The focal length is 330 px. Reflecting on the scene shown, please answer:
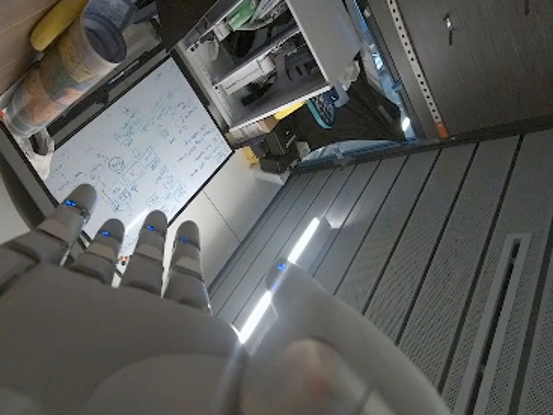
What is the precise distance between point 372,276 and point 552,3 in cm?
138.4

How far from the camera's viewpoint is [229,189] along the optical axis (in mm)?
2627

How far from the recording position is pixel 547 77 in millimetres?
2031

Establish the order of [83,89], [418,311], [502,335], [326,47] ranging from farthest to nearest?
[326,47], [418,311], [502,335], [83,89]

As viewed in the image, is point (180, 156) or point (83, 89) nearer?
point (83, 89)

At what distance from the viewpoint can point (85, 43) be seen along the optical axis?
0.60m

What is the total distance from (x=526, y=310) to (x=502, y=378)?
0.28 metres

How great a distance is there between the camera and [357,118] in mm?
2436

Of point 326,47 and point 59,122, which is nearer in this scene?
point 59,122

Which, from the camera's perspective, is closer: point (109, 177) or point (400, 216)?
point (109, 177)

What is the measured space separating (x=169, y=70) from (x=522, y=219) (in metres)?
1.98

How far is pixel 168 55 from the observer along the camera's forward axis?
2039 millimetres

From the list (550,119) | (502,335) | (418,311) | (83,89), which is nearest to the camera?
(83,89)

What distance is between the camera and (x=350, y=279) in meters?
1.96

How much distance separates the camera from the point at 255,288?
224.9 centimetres

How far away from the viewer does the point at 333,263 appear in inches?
82.43

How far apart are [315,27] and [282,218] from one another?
1304mm

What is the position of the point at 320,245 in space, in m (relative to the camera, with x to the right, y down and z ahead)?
(0.252, 0.223, 2.240)

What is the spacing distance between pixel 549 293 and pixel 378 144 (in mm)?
1418

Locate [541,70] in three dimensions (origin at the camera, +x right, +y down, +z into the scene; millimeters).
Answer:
(1287, -638, 2013)

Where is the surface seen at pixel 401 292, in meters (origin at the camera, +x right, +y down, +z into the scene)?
(0.565, 0.371, 1.757)

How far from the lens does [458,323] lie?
152.6 centimetres

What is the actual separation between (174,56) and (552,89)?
2066 millimetres
